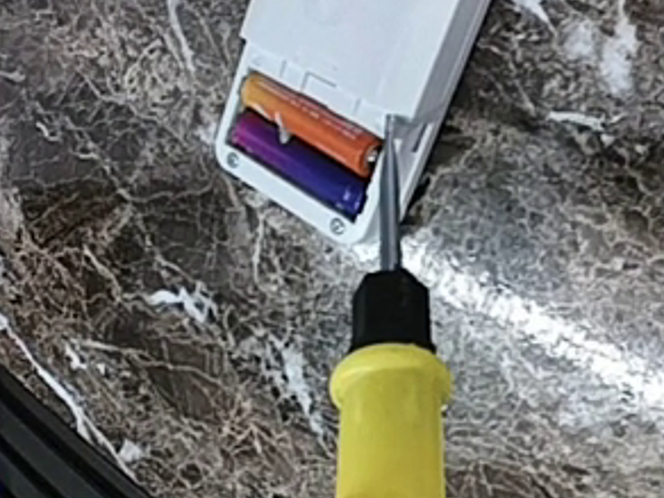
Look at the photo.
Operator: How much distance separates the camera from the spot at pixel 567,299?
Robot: ~6.7 inches
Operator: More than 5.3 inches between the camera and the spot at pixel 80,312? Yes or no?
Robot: yes
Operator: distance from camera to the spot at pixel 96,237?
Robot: ~10.3 inches
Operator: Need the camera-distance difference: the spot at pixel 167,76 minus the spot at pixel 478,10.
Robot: ~2.6 inches
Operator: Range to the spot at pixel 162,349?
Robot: ~9.9 inches
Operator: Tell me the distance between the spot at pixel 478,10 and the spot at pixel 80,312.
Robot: ~7.3 inches
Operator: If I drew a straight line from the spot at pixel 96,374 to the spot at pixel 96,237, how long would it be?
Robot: ~2.1 inches
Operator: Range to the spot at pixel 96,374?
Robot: ~11.0 inches
